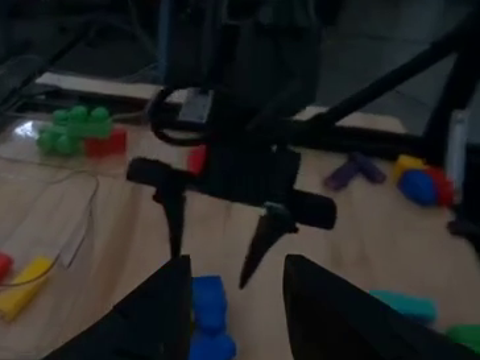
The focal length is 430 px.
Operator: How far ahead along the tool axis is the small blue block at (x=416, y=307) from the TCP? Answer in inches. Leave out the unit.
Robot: 12
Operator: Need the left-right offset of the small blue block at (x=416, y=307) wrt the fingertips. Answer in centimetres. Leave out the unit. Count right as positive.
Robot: 22
